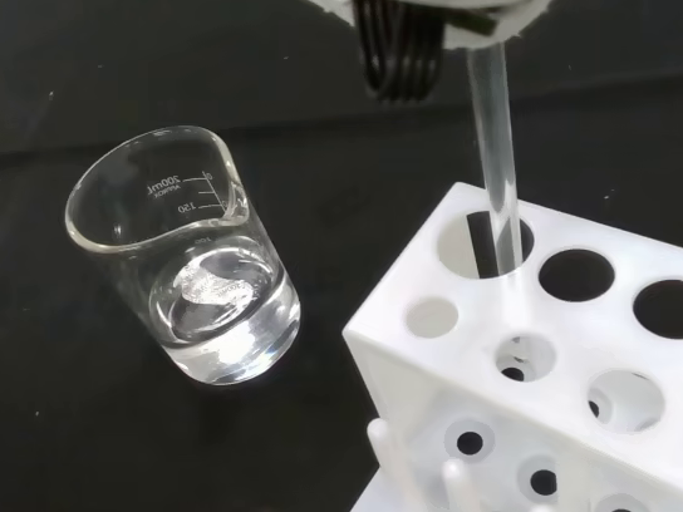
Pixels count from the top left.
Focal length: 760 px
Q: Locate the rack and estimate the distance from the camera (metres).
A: (565, 379), 0.207 metres
